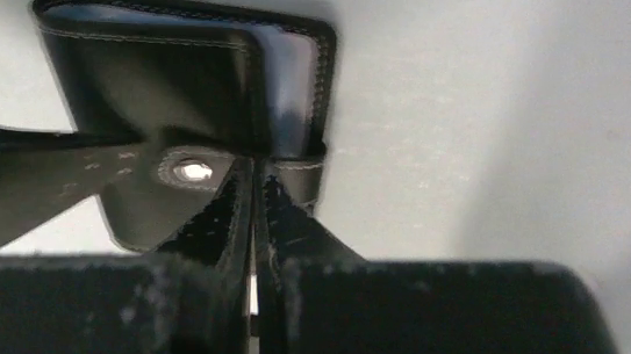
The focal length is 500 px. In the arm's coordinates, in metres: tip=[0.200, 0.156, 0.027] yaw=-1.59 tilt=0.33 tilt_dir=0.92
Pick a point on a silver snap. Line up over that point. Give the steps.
Silver snap: at (191, 170)
Spot straight below the gripper: (260, 149)
Error right in the picture ≈ -0.023 m
Error up in the picture ≈ -0.011 m
Picture right, in the arm's axes = (cos(yaw), sin(yaw)) = (cos(-1.59), sin(-1.59)) = (-0.019, -1.000)
Picture up, in the arm's axes = (-sin(yaw), cos(yaw)) = (1.000, -0.019)
Move = error right · picture right + error up · picture up = -0.023 · (-0.019, -1.000) + (-0.011) · (1.000, -0.019) = (-0.011, 0.023) m
New position = tip + move = (0.200, 0.156) + (-0.011, 0.023) = (0.189, 0.179) m
Distance to move = √((-0.011)² + 0.023²) = 0.025 m
Lined up before the move (within 0.02 m)? 0.025 ≥ 0.02, so no
